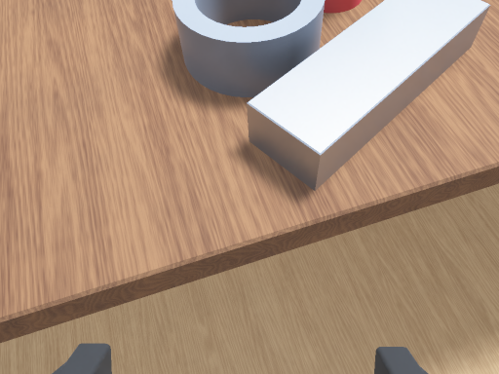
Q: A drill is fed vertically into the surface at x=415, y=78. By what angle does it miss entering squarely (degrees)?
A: 89
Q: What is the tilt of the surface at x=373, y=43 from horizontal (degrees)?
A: 0
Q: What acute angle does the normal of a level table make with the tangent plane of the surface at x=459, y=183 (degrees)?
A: 1
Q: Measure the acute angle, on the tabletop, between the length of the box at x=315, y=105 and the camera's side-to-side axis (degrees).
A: 45
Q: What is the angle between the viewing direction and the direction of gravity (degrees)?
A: 34
